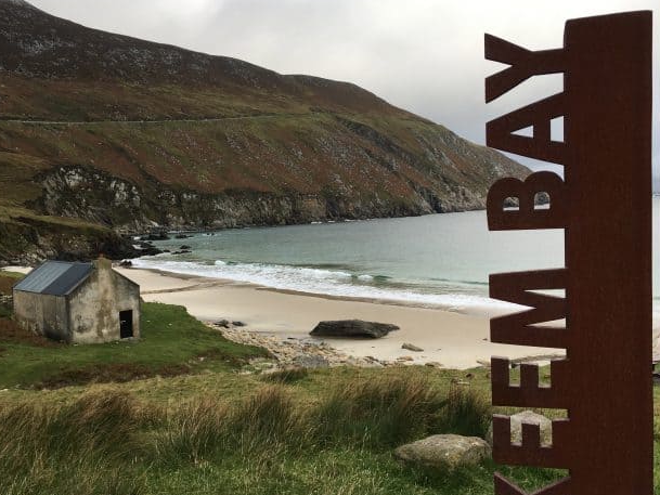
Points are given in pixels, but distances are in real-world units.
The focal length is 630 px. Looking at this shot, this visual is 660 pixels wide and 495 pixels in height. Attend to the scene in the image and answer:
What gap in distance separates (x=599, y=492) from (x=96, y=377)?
1669 centimetres

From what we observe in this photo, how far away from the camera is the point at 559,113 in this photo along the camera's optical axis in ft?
6.46

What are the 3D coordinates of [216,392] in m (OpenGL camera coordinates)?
(-2.01, -2.56, -11.02)

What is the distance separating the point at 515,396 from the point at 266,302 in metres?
32.7

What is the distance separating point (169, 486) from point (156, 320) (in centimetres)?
1960

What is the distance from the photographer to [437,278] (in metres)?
46.0

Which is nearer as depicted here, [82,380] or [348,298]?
[82,380]

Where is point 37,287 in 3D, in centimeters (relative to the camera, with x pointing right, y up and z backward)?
(-988, -136, -2120)

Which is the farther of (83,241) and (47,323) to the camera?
(83,241)

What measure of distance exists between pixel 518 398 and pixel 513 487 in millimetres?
288

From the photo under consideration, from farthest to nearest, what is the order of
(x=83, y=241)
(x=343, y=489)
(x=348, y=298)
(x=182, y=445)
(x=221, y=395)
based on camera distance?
(x=83, y=241) → (x=348, y=298) → (x=221, y=395) → (x=182, y=445) → (x=343, y=489)

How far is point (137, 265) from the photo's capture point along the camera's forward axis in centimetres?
5462

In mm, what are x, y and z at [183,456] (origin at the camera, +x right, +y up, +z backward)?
(-1261, -1803, -5370)

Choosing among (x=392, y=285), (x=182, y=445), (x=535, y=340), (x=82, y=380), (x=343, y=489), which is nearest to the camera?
(x=535, y=340)

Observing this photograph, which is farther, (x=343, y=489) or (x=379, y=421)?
(x=379, y=421)

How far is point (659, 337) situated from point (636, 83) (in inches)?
735

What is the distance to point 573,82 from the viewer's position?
6.39ft

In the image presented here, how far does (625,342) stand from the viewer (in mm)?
1959

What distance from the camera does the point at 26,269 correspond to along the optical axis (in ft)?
160

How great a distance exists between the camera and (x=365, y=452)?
5.58 meters

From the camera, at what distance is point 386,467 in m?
5.23

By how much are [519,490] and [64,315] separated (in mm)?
20289

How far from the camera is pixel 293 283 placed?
1745 inches
